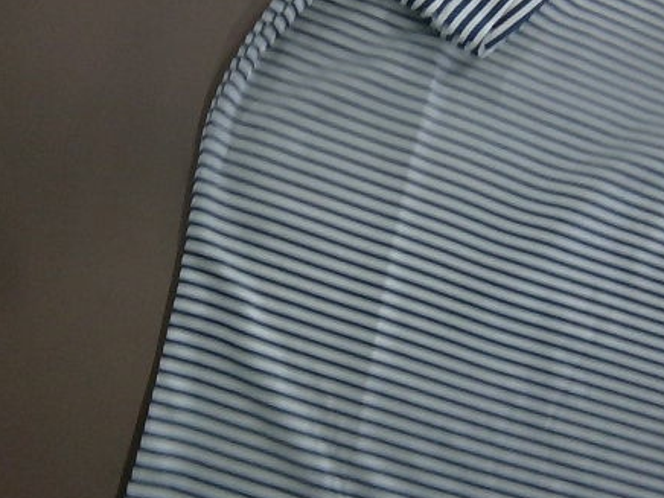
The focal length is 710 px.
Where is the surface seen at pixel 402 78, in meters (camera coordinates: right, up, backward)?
(0.031, 0.075, -0.307)

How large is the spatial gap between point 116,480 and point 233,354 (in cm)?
6.5

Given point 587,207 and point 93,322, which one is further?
point 587,207

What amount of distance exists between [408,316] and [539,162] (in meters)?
0.092

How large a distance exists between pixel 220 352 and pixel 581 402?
0.160m

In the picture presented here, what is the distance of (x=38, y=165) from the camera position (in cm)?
27.9

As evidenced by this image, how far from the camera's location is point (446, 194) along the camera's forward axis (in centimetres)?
30.8

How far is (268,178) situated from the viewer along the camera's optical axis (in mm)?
294

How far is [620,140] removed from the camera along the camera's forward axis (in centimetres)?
32.6

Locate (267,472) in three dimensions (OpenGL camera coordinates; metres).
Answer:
(-0.026, -0.090, -0.288)

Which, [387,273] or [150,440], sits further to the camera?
[387,273]

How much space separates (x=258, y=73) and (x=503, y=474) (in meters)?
0.200

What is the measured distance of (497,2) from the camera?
0.313 meters

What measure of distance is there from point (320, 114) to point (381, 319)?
9.0 centimetres

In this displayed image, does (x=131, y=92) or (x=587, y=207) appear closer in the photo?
(x=131, y=92)

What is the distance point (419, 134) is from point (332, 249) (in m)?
0.063

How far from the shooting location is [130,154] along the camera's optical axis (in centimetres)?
28.6

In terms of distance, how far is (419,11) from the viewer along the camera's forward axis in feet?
0.995

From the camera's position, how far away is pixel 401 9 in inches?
12.15

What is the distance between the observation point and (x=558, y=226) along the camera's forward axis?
31.7cm

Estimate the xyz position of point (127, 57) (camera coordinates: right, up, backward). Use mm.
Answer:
(-84, 79, -288)
